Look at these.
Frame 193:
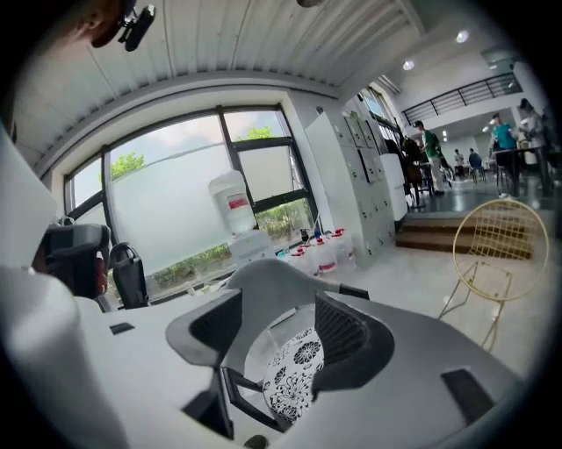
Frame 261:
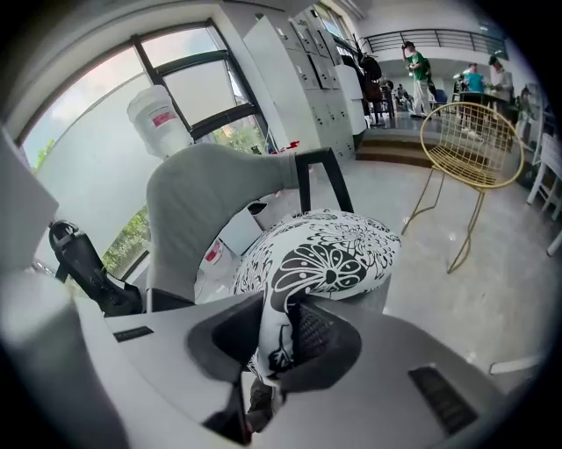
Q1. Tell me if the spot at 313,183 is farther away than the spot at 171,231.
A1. Yes

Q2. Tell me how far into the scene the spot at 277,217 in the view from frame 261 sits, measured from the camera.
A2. 3.8 ft

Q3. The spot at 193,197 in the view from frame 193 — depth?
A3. 4.3 ft

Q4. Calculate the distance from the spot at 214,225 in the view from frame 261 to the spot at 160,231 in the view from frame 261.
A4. 0.5 ft

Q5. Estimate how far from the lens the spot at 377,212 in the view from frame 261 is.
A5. 2.7 ft

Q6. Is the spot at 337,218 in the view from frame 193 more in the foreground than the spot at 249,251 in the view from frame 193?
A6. No

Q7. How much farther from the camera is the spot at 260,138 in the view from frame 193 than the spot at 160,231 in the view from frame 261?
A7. 4.4 ft

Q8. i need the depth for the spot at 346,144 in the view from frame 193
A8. 3.9 ft

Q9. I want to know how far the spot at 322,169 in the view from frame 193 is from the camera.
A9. 4.8 ft

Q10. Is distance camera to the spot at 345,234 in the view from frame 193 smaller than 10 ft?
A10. Yes

